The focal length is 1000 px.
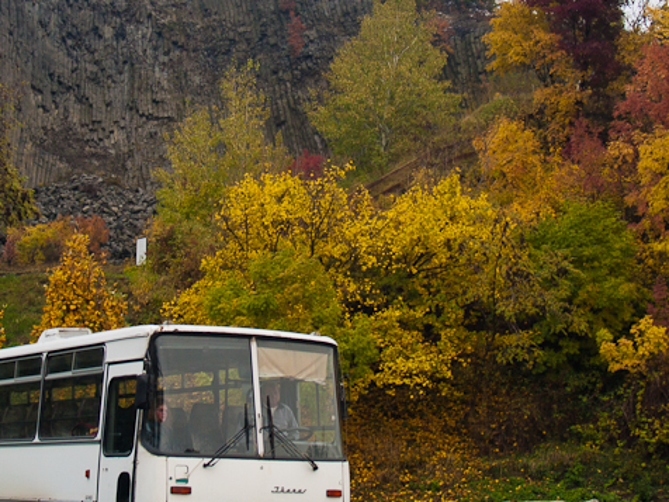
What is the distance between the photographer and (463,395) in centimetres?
3443

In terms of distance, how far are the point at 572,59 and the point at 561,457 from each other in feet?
78.4

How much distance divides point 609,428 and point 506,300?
5.09 metres

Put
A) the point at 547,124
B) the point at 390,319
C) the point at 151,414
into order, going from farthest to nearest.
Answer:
1. the point at 547,124
2. the point at 390,319
3. the point at 151,414

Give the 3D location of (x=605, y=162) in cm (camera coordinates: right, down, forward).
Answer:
(1020, -335, 3843)

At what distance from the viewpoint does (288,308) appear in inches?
1088

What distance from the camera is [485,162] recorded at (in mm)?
43631

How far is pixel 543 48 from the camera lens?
161 feet

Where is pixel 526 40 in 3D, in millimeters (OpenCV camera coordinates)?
(9435, -10397, 49858)

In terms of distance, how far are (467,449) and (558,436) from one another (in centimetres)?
306

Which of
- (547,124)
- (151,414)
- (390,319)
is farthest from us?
(547,124)

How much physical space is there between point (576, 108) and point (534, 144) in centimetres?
421

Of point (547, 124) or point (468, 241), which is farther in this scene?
point (547, 124)

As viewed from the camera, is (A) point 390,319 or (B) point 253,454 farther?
(A) point 390,319

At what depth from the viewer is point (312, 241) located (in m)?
32.5

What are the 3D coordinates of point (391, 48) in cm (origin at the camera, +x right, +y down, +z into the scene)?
(400, -1431, 7094)

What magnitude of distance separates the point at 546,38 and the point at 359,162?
23049 millimetres

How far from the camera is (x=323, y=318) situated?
27.6m

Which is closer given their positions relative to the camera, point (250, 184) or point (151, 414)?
point (151, 414)

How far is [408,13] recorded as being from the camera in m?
73.2

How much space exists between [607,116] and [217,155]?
22.0m

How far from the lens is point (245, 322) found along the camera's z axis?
27.0m

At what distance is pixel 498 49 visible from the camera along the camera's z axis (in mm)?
51014
